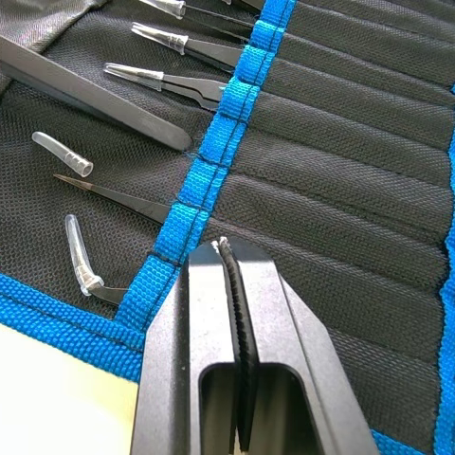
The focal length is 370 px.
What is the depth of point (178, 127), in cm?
13.1
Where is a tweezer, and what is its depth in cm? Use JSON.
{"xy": [204, 90], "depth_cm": 14.1}
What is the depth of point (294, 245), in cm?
11.5
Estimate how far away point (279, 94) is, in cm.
14.6
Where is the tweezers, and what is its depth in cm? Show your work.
Position in the image: (220, 56)
Endpoints: (146, 38), (237, 60)
Span in pixels = sqrt((237 - 146)**2 + (60 - 38)**2) = 94 px
Real span ~ 3.9 cm
Distance from the camera = focal length * real span / span in pixels = 370 * 3.9 / 94 = 15.4 cm
